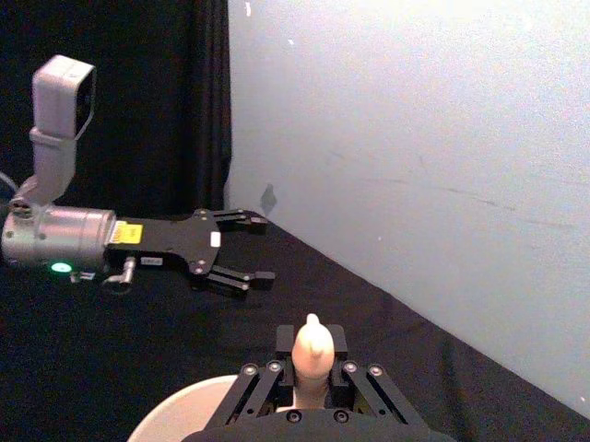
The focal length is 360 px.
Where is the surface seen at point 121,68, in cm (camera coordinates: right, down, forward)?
(-39.0, -34.7, 81.7)

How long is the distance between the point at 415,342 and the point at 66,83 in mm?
425

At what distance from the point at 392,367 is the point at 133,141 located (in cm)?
77.9

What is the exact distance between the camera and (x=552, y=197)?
0.357m

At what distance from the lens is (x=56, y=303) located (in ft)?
1.477

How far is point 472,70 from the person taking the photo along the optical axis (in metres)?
0.408

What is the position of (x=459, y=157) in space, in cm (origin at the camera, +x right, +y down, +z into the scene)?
(20.0, -7.6, 43.4)

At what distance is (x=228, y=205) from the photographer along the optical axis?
1012 millimetres

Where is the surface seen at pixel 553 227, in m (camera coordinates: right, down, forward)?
(0.260, 0.007, 0.359)

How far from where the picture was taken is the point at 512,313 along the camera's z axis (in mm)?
403

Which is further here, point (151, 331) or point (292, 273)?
point (292, 273)

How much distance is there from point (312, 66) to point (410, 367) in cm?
51.0

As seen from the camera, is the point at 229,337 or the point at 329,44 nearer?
the point at 229,337

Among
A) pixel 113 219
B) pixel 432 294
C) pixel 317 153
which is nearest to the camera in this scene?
pixel 113 219

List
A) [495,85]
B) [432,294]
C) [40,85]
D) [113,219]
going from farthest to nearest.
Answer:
[432,294], [495,85], [113,219], [40,85]

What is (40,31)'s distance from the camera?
730 millimetres

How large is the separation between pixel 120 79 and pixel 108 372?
70.3cm

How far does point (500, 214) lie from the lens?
0.401 meters

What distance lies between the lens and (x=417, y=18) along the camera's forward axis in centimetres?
45.8

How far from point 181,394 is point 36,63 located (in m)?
0.806

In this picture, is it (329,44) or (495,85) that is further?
(329,44)

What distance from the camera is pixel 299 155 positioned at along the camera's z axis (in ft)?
2.313

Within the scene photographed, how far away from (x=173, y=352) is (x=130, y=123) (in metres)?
0.660
